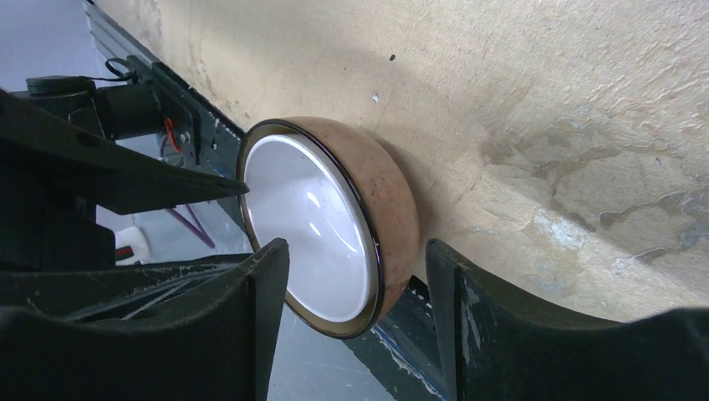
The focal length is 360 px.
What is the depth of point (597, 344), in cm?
4.6
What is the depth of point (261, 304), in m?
0.104
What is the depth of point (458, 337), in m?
0.100
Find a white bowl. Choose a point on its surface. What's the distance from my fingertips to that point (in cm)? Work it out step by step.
Where the fingertips would meet: pixel (357, 243), depth ≈ 15.0 cm
White bowl: pixel (303, 209), depth ≈ 24.4 cm
Ahead = object depth − fingertip depth = 24.4 − 15.0 = 9.4 cm
Right of the fingertips ≈ -3.7 cm
Down from the fingertips ≈ -1.3 cm
Distance = √(ahead² + right² + down²) = √(9.4² + (-3.7)² + (-1.3)²) = 10.2 cm
